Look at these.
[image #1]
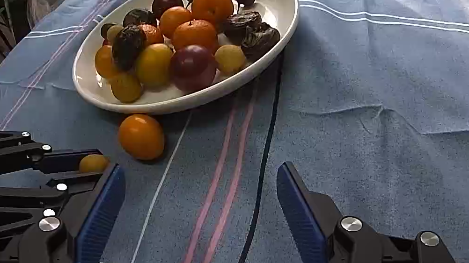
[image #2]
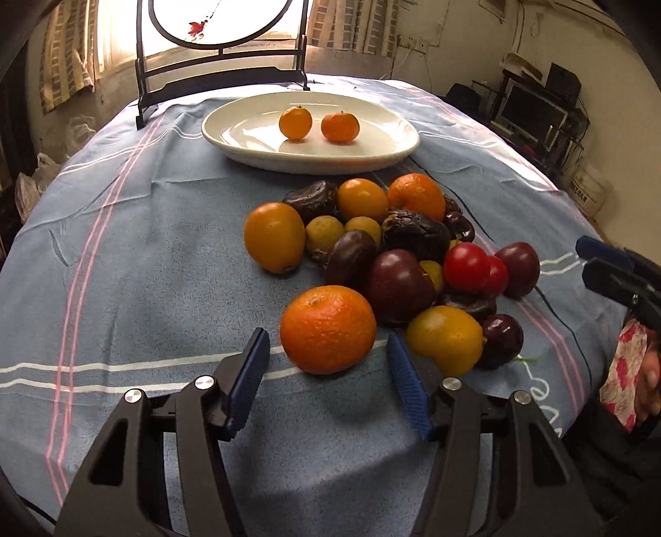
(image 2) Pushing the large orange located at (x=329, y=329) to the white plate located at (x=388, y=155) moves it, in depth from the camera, farther
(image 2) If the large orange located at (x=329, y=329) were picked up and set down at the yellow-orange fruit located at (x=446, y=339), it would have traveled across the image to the right.
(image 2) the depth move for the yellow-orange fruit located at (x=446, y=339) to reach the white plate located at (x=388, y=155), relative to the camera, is farther
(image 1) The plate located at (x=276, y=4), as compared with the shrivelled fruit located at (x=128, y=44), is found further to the right in the image.
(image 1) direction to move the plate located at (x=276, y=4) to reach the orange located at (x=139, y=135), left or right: left
